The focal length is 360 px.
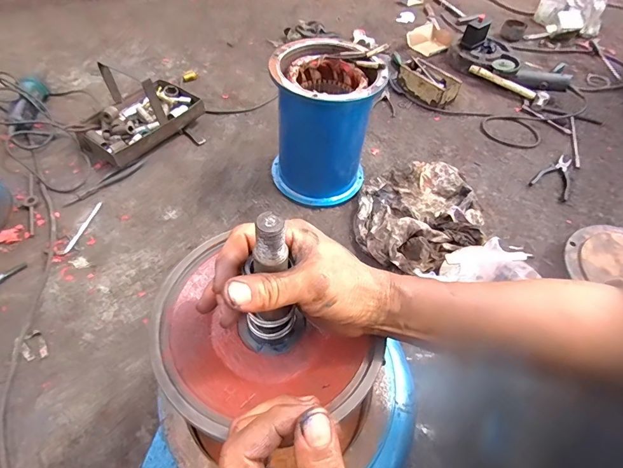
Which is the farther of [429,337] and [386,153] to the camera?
[386,153]

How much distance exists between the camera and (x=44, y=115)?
3.451 ft

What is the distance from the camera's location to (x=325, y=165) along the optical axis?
938 mm

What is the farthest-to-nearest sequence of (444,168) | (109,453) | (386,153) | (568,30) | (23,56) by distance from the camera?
(568,30) > (23,56) > (386,153) > (444,168) > (109,453)

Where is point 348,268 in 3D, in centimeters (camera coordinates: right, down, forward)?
(2.7, 2.5, 26.6)

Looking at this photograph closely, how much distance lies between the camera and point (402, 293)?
276 millimetres

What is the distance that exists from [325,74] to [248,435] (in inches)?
33.37

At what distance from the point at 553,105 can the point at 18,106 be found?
1.664 meters

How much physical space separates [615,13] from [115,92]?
207.5 centimetres

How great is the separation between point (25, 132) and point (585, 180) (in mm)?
1569

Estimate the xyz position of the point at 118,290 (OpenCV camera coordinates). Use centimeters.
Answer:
(-40.8, 12.0, 76.9)

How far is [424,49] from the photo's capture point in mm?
1501

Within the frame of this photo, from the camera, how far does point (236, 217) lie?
0.923 metres

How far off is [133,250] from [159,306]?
582mm

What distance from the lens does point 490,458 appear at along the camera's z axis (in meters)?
0.610

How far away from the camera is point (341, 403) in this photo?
292 millimetres

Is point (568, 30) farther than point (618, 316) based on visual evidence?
Yes

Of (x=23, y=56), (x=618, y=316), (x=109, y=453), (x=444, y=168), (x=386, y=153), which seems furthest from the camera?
(x=23, y=56)

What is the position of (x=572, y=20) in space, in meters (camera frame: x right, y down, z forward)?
(1.095, -0.897, 1.527)

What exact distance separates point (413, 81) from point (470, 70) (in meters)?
0.272

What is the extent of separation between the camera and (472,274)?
0.775 meters

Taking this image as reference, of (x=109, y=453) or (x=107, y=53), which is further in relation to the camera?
(x=107, y=53)

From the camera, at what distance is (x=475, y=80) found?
1.346 m
